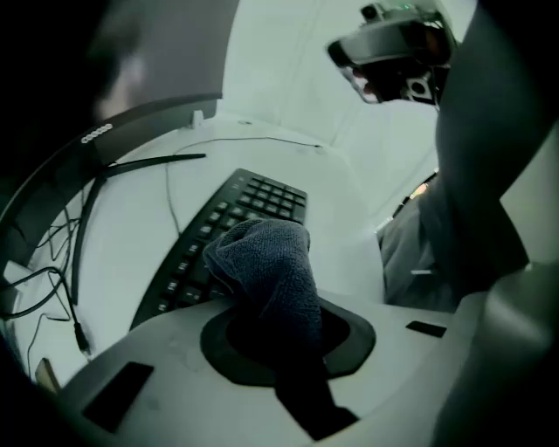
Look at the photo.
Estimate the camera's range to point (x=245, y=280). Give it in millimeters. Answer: 72
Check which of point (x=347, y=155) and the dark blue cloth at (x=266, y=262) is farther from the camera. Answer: point (x=347, y=155)
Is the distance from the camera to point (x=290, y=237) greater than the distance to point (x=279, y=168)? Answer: no
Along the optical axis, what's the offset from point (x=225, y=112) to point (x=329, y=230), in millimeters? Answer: -312
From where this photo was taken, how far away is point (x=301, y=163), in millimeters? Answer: 336
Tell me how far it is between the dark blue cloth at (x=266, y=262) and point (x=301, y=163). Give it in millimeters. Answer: 327
